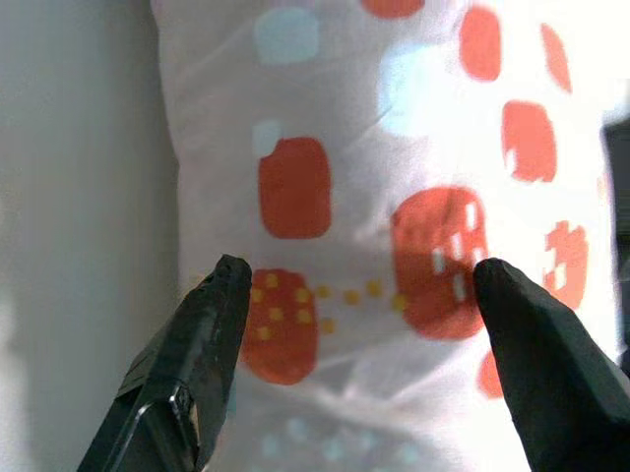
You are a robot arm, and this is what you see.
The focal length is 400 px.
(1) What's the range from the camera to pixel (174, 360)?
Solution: 7 cm
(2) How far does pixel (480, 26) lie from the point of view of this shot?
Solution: 11 cm
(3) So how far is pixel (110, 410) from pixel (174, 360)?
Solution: 1 cm
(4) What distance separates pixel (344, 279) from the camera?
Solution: 11 cm
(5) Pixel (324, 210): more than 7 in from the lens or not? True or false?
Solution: False
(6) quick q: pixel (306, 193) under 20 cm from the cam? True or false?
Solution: True
